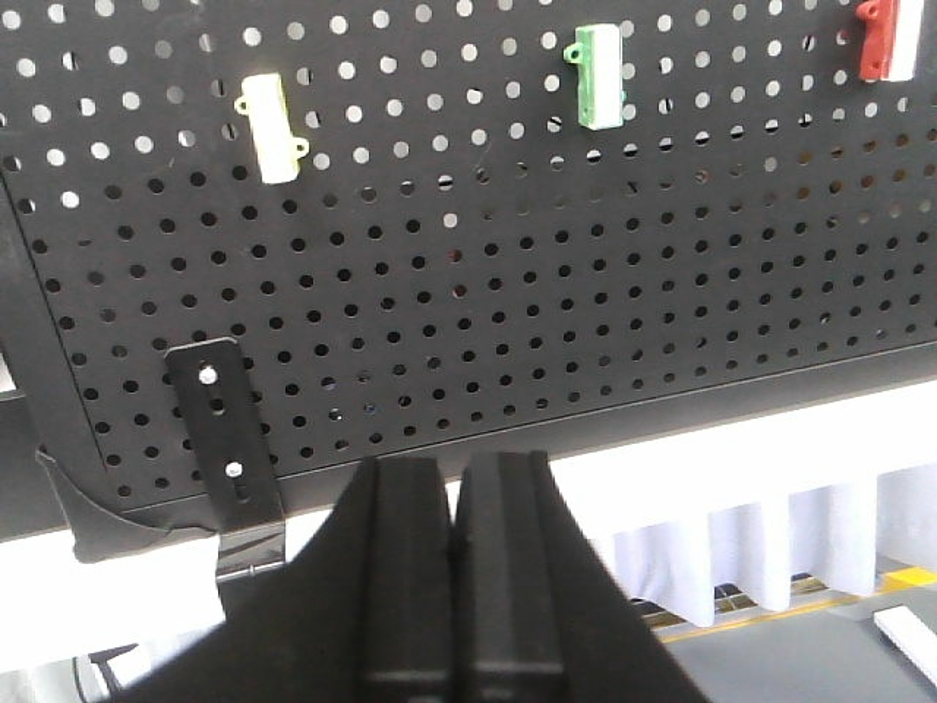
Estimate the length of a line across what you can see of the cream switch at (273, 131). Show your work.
Physical size ~ 3.9 cm
Edge pixels: (253, 76), (292, 180)
Size in pixels = sqrt((292 - 253)**2 + (180 - 76)**2) = 111 px
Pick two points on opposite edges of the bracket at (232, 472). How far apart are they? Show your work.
Physical size ~ 9.9 cm
Edge pixels: (200, 341), (256, 565)
Size in pixels = sqrt((256 - 200)**2 + (565 - 341)**2) = 231 px
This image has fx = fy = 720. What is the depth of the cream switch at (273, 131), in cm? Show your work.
Depth = focal length * physical size / size in pixels = 720 * 3.9 / 111 = 25.3 cm
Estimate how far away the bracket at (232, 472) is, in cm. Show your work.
Depth = focal length * physical size / size in pixels = 720 * 9.9 / 231 = 30.9 cm
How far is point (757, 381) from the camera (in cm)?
35.5
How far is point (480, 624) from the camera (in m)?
0.073
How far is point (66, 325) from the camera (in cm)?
29.3
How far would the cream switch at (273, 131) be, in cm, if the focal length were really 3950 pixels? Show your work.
Depth = focal length * physical size / size in pixels = 3950 * 3.9 / 111 = 138.8 cm
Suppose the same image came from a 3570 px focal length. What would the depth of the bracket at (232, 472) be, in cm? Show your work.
Depth = focal length * physical size / size in pixels = 3570 * 9.9 / 231 = 153.0 cm
